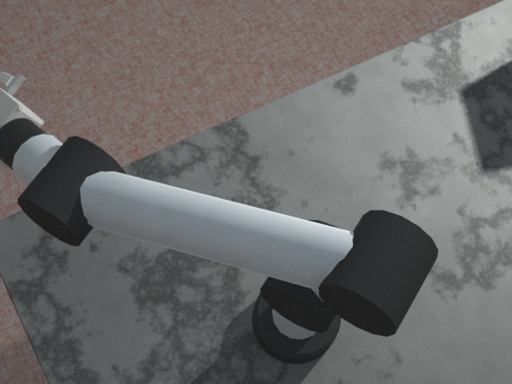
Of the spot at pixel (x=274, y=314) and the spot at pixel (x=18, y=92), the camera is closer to the spot at pixel (x=274, y=314).
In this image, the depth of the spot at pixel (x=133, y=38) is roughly 2235 mm.
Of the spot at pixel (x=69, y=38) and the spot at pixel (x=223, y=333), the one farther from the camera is the spot at pixel (x=69, y=38).
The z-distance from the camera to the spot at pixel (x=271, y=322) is 963 mm.
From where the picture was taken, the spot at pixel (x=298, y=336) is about 947 mm away.
